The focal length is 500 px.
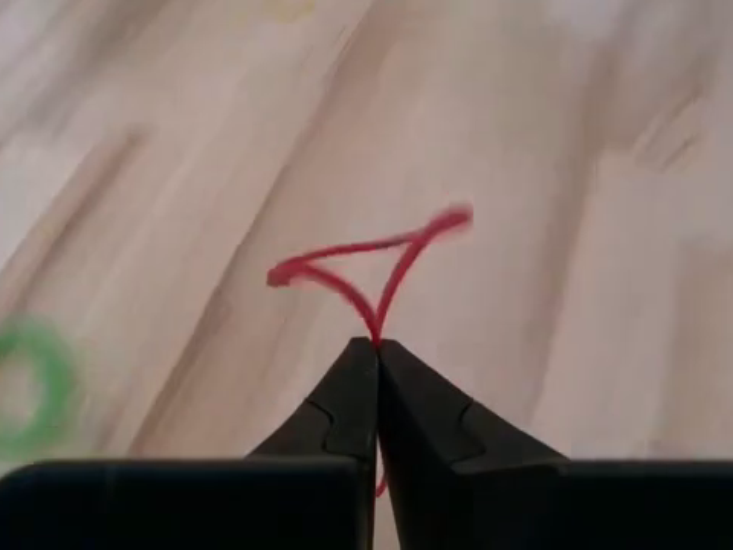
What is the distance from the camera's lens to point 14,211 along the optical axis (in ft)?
0.71

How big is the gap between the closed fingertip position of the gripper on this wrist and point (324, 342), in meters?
0.09

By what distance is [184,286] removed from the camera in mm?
207

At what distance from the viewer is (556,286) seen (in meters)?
0.22

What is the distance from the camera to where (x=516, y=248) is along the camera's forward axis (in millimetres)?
225

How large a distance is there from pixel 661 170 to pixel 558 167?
0.05 meters

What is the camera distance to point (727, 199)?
243 mm

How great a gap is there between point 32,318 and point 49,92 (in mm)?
126

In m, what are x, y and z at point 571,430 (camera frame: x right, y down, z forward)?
(0.078, 0.059, 0.194)

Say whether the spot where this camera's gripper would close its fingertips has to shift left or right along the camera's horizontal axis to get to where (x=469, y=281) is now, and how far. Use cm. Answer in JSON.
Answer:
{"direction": "right", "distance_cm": 4.2}

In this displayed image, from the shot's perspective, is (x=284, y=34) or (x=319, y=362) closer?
(x=319, y=362)

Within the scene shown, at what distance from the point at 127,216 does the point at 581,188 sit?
0.694 feet

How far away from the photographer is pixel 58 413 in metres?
0.18

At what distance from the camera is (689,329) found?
8.44 inches

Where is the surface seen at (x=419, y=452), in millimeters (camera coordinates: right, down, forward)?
(7, 25, 70)

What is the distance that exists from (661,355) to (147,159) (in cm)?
24.4

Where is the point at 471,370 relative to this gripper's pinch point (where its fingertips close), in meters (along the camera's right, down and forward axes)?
(0.039, 0.018, 0.091)

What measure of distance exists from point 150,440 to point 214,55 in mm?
198

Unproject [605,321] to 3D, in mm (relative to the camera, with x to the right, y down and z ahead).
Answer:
(99, 20, 213)

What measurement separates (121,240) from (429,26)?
0.20m

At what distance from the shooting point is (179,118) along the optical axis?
24.3 centimetres

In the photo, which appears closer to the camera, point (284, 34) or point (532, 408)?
point (532, 408)

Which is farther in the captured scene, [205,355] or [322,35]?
[322,35]

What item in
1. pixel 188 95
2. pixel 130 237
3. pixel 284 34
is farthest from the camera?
pixel 284 34

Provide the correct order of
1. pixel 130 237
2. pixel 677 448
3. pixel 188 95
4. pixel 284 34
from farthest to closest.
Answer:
pixel 284 34 > pixel 188 95 > pixel 130 237 > pixel 677 448

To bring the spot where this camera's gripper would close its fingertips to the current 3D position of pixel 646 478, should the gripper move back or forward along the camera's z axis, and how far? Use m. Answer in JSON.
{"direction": "back", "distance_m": 0.074}

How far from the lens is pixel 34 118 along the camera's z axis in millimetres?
238
